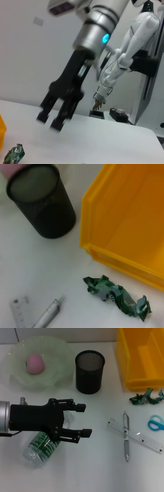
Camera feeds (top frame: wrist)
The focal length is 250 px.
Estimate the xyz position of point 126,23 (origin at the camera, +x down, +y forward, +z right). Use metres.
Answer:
(-0.590, 2.542, 0.445)

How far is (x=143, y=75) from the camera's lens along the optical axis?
2.154 meters

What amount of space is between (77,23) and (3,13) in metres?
0.228

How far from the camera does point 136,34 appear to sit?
1861 millimetres

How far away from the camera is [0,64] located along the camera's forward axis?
783 millimetres

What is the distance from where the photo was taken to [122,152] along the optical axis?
23.23 inches

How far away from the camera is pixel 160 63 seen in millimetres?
1981

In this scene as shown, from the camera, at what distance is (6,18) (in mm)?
752

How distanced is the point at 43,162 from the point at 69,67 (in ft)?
0.658

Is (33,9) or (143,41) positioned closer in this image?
(33,9)

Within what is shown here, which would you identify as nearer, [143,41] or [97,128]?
[97,128]

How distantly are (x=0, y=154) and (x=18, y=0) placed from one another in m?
0.463

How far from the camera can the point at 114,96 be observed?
2.560 meters

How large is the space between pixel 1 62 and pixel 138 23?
1383 mm

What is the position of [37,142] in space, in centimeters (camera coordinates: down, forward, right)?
(14.0, 56.4, -10.2)

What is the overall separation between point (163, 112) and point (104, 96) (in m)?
0.483

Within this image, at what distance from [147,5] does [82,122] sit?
151.4 centimetres

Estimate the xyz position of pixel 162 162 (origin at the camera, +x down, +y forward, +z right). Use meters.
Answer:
(0.185, 0.581, 0.185)

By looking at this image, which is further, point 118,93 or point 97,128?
point 118,93

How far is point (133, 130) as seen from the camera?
0.734 meters

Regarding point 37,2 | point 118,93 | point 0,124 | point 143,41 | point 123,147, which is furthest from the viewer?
point 118,93

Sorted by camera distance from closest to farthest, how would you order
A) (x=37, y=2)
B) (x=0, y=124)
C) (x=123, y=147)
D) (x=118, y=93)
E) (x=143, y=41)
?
(x=0, y=124) → (x=123, y=147) → (x=37, y=2) → (x=143, y=41) → (x=118, y=93)

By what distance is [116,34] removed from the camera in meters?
2.572
